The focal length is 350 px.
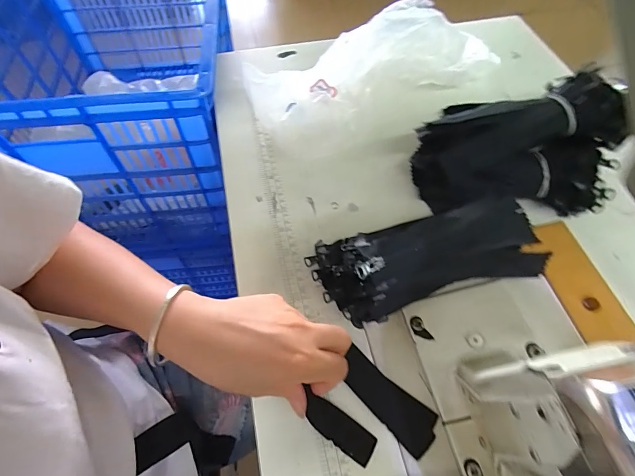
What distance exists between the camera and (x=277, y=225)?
0.398 metres

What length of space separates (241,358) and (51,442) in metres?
0.119

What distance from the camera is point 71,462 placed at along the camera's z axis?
0.214 metres

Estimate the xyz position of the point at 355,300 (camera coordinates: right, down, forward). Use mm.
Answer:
(35, 59, 335)

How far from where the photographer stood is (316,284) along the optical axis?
1.192 feet

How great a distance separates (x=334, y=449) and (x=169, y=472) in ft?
0.614

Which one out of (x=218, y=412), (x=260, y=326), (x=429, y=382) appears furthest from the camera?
(x=218, y=412)

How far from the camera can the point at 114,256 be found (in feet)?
0.982

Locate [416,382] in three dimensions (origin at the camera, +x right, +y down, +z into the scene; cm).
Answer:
(8.6, 12.7, 32.1)

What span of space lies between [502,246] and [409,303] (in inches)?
3.89

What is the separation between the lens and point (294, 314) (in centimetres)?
28.1

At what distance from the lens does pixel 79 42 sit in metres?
0.913

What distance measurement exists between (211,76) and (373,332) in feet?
1.241

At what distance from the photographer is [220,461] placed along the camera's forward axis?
445 millimetres

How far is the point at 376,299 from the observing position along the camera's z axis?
1.060ft

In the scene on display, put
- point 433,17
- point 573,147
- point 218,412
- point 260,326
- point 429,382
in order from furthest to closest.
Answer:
point 433,17 → point 218,412 → point 573,147 → point 429,382 → point 260,326

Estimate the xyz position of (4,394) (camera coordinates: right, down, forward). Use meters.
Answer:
(-0.170, 0.085, 0.180)

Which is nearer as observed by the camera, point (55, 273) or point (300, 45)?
point (55, 273)

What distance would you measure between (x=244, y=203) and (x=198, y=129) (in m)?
0.166

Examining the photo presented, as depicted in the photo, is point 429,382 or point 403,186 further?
point 403,186

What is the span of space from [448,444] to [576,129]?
1.085 ft

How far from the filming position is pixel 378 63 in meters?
0.485

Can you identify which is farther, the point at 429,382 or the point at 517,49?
the point at 517,49
